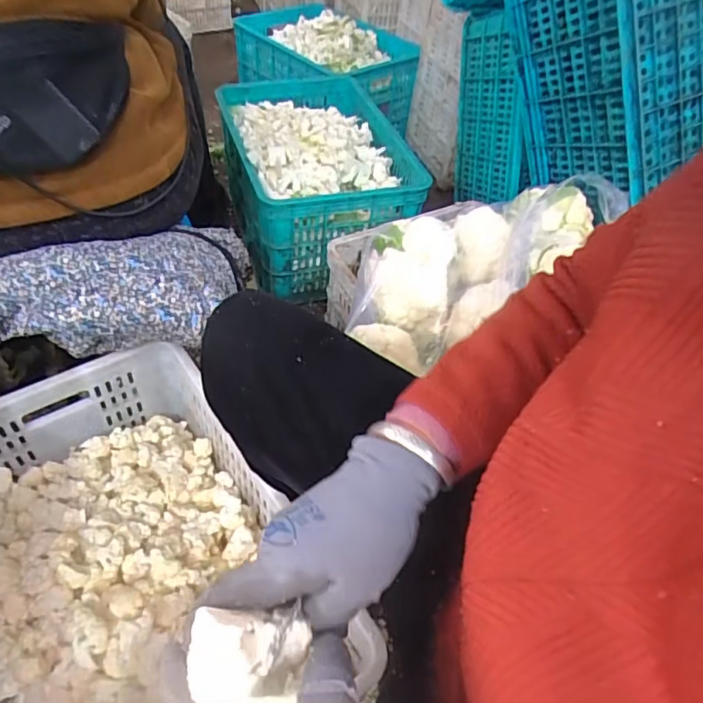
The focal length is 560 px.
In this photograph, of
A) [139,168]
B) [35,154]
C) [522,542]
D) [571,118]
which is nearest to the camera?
[522,542]

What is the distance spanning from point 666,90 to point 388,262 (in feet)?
1.54

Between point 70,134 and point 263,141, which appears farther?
point 263,141

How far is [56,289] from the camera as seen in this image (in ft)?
2.14

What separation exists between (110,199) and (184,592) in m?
0.48

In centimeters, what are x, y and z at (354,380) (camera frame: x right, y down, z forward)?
(0.2, 2.5, 49.6)

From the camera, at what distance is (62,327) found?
0.64 m

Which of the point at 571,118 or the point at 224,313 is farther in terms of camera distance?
the point at 571,118

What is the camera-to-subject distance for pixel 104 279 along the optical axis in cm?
65.6

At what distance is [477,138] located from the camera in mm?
1258

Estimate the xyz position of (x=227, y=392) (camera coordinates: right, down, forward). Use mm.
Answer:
(-111, 36, 493)

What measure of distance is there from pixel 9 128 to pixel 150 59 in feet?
0.81

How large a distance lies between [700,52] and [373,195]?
0.53 m

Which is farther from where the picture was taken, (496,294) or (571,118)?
(571,118)

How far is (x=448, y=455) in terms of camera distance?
339 millimetres

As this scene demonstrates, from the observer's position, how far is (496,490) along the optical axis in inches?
9.35

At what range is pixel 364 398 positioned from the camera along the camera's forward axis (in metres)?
0.50

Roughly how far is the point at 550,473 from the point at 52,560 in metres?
0.59

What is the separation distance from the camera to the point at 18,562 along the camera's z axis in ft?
2.12

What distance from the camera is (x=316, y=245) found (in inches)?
43.91

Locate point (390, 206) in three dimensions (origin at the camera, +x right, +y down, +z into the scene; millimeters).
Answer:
(76, -286, 1097)

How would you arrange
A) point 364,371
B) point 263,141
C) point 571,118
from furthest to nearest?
1. point 263,141
2. point 571,118
3. point 364,371

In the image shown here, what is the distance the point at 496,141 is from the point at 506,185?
0.10 meters
